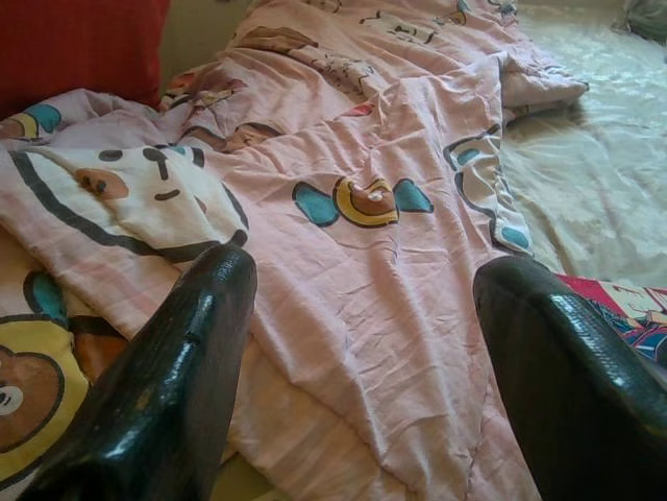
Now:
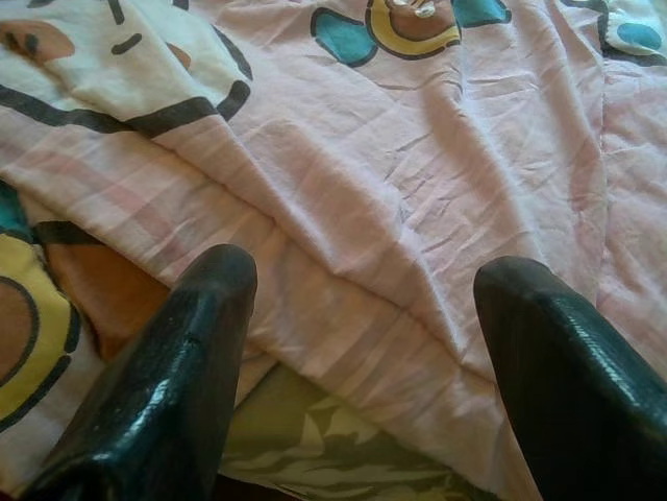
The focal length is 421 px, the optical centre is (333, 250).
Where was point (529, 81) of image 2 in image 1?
[444, 256]
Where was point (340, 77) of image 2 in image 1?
[310, 234]
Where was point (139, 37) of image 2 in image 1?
[177, 191]
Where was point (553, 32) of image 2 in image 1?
[460, 226]
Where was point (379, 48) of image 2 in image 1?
[340, 216]
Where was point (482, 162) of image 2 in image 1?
[406, 310]
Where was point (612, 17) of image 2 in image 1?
[498, 221]
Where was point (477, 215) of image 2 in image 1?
[401, 349]
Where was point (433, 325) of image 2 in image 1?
[362, 431]
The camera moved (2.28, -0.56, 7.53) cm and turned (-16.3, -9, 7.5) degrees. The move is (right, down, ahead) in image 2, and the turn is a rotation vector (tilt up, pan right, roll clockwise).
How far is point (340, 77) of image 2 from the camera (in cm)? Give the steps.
Match in image 1: (310, 234)
Lens distortion: small
With the camera's turn undone = (310, 234) rotated by (16.3, 9, -7.5) degrees = (367, 108)
Parallax in y = 108 − 77 = 31 px
Pixels from centre = 108 − 250 = -142 px
Depth = (focal length × move down − pixels from centre × move ahead) / parallax = (421 × (-0.56) − (-142) × 7.53) / 31 = (-235.76 − (-1069.26)) / 31 = 833.5 / 31 = 26.9 cm
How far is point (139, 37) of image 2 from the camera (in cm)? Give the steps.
Match in image 1: (177, 191)
Lens distortion: small
With the camera's turn undone = (177, 191) rotated by (16.3, 9, -7.5) degrees = (226, 84)
Parallax in x = 226 − 139 = 87 px
Pixels from centre = 226 − 333 = -107 px
Depth = (focal length × move right − pixels from centre × move ahead) / parallax = (421 × 2.28 − (-107) × 7.53) / 87 = (959.88 − (-805.71)) / 87 = 1765.59 / 87 = 20.3 cm
